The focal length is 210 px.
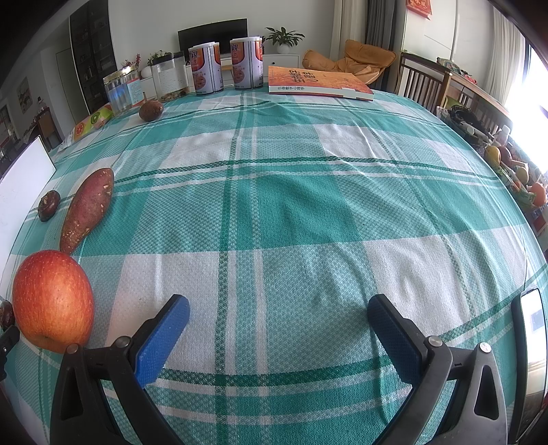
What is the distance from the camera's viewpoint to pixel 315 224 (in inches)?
5.59

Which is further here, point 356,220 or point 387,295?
point 356,220

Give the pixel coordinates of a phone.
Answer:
(533, 346)

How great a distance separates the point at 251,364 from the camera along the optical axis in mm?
90

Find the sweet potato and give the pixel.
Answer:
(87, 209)

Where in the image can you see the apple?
(53, 301)

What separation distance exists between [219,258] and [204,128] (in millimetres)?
198

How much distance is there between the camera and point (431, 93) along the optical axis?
112.4 cm

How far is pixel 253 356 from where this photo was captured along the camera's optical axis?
93 millimetres

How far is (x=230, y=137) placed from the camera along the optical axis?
218 millimetres

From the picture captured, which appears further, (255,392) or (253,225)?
(253,225)

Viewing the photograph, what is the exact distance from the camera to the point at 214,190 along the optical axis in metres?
0.164

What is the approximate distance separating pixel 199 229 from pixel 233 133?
0.142m

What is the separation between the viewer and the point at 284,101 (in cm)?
29.2

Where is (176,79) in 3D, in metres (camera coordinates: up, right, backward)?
(0.340, -0.220, -0.329)

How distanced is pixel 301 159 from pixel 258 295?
133 millimetres

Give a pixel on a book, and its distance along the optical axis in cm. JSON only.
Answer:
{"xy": [317, 84], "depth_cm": 30.9}

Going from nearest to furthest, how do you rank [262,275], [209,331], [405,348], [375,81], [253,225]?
[405,348], [209,331], [262,275], [253,225], [375,81]

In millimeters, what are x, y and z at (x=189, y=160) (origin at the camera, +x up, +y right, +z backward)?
(77, -90, -193)

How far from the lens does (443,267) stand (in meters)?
0.118

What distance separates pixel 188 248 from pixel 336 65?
214.7 centimetres
